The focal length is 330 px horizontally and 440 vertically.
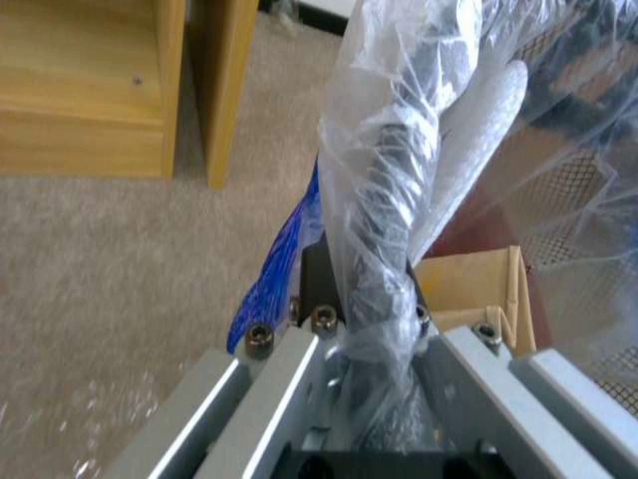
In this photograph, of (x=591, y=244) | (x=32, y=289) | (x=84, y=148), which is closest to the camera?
(x=591, y=244)

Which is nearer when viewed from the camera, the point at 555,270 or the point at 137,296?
the point at 555,270

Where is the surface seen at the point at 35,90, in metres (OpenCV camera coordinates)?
(-0.357, -0.140, 0.408)

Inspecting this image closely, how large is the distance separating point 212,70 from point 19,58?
9.42 inches

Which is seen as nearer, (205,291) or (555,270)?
(555,270)

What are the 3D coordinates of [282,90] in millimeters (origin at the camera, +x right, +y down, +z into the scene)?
(-84, -259, 759)

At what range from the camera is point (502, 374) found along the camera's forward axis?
2.99 inches

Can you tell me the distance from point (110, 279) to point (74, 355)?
0.08 meters

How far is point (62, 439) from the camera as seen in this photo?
0.34 metres

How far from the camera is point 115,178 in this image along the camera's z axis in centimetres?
49.6

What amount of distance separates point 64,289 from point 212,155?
0.792ft

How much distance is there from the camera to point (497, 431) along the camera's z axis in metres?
0.07

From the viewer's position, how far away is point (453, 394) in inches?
3.34

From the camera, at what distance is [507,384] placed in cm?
7.3

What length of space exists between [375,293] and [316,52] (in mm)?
894

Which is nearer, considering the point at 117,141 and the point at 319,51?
the point at 117,141

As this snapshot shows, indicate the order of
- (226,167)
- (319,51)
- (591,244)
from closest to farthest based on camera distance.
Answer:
(591,244) < (226,167) < (319,51)

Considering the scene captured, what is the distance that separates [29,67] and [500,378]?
0.57 m

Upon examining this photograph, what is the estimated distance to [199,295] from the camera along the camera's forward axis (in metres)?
0.46

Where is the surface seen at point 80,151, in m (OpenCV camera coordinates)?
(-0.332, -0.091, 0.450)

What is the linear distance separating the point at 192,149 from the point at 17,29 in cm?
24.7

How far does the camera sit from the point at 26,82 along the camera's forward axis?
0.41m

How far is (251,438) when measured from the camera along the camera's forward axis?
0.07 m
